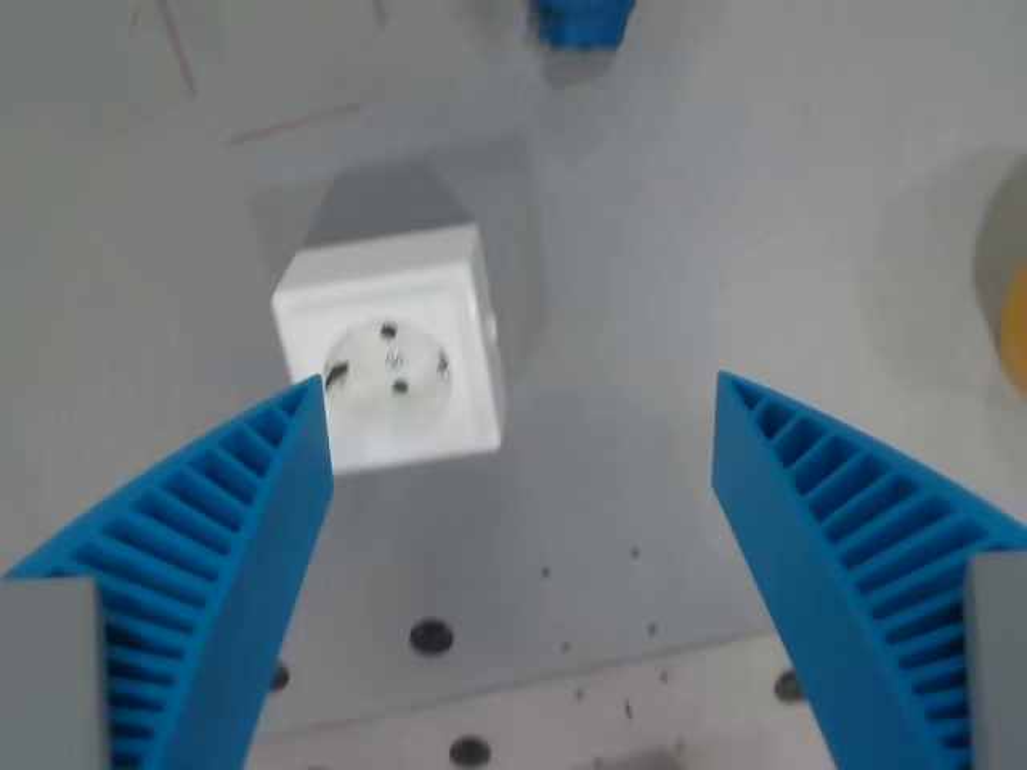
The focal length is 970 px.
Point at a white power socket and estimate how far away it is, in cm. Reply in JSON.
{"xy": [387, 316], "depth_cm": 29.2}
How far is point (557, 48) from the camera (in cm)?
31.0
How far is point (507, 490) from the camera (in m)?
0.370
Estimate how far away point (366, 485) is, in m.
0.369
